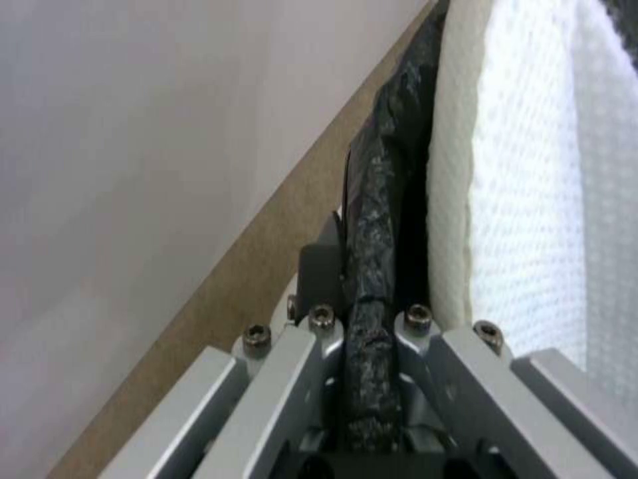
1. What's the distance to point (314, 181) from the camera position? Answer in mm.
682 millimeters
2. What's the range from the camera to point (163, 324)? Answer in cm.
52.8 centimeters
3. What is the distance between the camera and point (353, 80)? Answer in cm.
73.1 centimeters
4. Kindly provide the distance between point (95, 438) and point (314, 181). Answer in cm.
49.1 centimeters
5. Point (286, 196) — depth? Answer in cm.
64.9 centimeters
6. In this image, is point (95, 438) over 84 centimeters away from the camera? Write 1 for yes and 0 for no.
0
